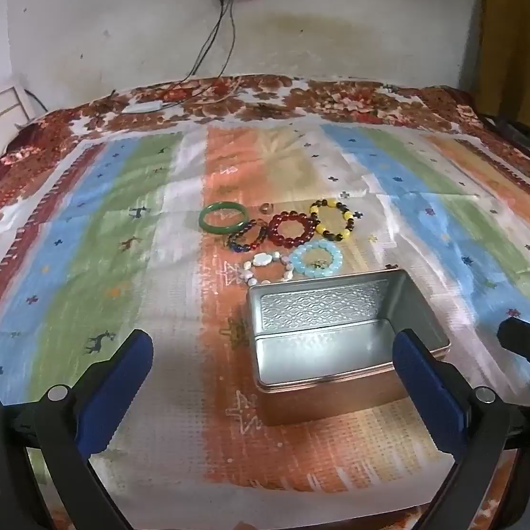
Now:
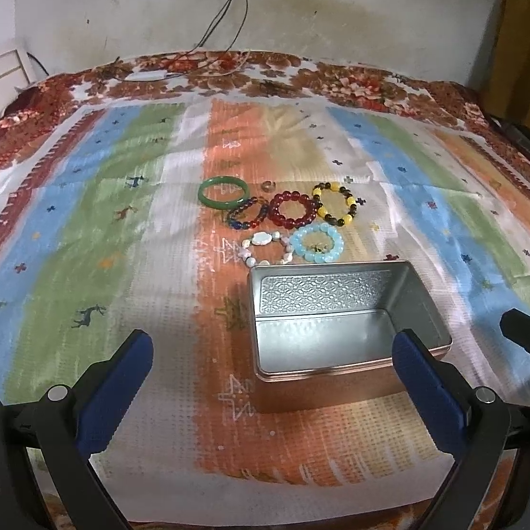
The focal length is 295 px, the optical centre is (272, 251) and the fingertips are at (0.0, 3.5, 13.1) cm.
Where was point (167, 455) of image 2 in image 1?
[176, 468]
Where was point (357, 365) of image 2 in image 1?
[359, 372]
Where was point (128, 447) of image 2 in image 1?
[138, 461]
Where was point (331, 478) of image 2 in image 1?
[339, 485]
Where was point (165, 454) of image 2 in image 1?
[174, 468]
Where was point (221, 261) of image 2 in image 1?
[223, 284]
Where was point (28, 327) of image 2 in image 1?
[41, 355]
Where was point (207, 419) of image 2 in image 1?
[216, 433]
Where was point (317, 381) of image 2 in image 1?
[319, 390]
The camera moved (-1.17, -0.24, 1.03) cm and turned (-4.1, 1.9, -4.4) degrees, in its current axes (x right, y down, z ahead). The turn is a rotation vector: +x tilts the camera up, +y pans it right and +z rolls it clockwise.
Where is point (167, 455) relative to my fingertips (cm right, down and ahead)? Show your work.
In image 1: (176, 468)
Lens distortion: too large to triangulate
Estimated depth: about 16.1 cm
Right of the camera: about -7.4 cm
Down from the camera: about 14.3 cm
Offset = (right, down, depth) - fingertips = (-7.4, 14.3, 16.1) - (0.0, 3.5, 13.1) = (-7.4, 10.8, 3.0) cm
If I closed now, would that point be between the fingertips? no
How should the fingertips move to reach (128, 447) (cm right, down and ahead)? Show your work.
In image 1: (138, 461)
Lens distortion: too large to triangulate
Estimated depth: about 15.8 cm
Right of the camera: about -10.3 cm
Down from the camera: about 14.0 cm
Offset = (right, down, depth) - fingertips = (-10.3, 14.0, 15.8) - (0.0, 3.5, 13.1) = (-10.3, 10.5, 2.7) cm
If I closed now, would that point be between the fingertips? no
